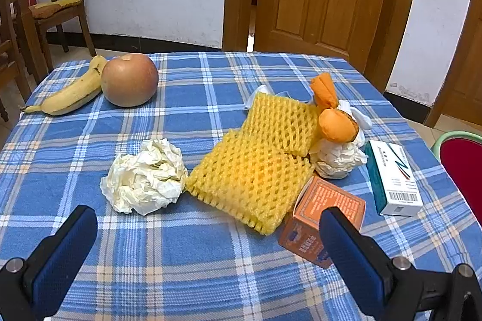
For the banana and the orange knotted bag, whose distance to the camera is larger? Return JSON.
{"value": "banana"}

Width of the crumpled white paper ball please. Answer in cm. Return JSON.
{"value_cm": 4.7}

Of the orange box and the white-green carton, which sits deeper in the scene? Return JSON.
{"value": "white-green carton"}

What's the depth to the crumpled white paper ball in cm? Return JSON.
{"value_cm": 19.3}

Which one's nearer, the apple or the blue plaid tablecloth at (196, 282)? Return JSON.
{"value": "blue plaid tablecloth"}

